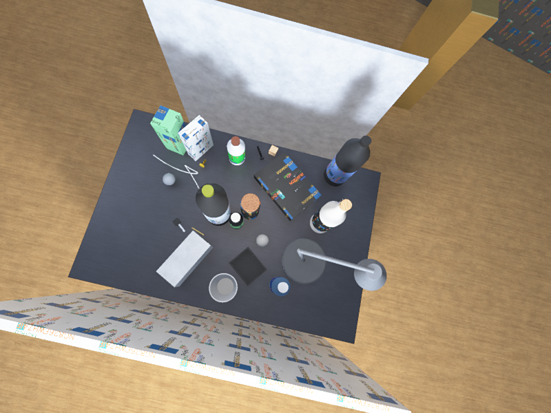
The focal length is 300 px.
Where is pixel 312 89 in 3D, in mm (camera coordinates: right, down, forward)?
(159, -506, 1276)

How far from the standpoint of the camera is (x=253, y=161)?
112.3 centimetres

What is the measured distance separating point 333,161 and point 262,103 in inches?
24.89

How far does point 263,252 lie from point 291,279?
136 mm

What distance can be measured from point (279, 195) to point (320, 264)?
11.28 inches

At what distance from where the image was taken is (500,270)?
202.9 centimetres

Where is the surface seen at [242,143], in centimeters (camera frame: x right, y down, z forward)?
(-11.4, -21.4, 100.8)

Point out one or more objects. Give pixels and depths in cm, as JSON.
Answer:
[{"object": "book", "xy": [286, 186], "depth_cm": 107.8}, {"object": "bottle", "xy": [348, 160], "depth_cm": 90.4}, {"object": "box", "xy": [196, 138], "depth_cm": 97.2}, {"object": "cup", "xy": [223, 288], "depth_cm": 100.8}]

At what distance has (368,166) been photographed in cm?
211.0

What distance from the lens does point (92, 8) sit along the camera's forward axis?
85.97 inches

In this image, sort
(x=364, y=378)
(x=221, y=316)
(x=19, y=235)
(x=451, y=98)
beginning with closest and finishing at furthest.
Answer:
(x=364, y=378) < (x=221, y=316) < (x=19, y=235) < (x=451, y=98)

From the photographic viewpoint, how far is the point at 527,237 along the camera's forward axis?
2102 millimetres

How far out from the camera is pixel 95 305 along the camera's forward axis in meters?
0.94

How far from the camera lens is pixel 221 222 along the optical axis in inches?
39.64

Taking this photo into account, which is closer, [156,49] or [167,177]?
[167,177]

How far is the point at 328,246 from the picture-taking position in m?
1.08

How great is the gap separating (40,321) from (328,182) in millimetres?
926

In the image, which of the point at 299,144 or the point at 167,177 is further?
the point at 299,144
